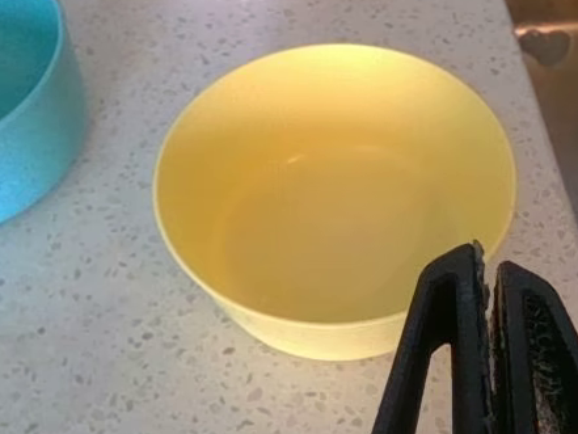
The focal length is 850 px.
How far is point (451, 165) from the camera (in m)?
0.320
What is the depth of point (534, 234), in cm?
32.2
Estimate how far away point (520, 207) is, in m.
0.328
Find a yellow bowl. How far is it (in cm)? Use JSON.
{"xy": [336, 193], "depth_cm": 33.3}
